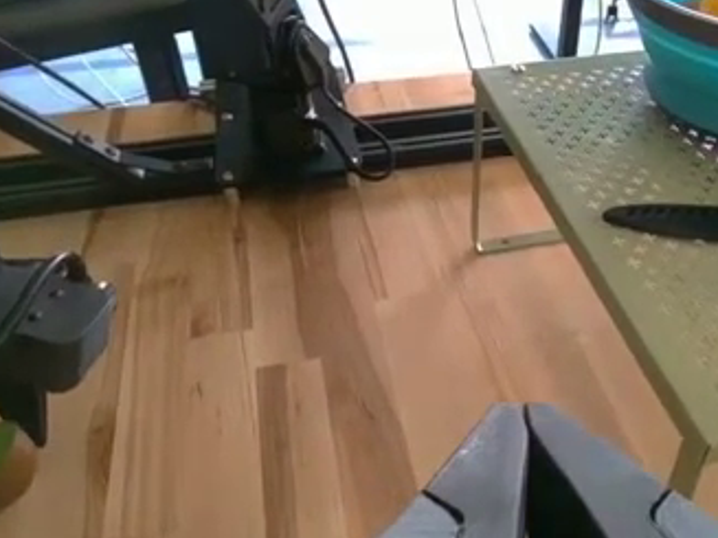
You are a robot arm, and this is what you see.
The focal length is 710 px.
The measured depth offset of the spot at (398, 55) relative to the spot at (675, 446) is 95.3 inches.
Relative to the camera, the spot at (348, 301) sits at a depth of 21.1 inches.
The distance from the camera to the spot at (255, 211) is 25.0 inches.
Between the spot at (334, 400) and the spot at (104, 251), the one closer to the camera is the spot at (334, 400).
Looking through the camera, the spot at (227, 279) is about 22.3 inches away.
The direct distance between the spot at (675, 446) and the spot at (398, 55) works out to 102.3 inches.
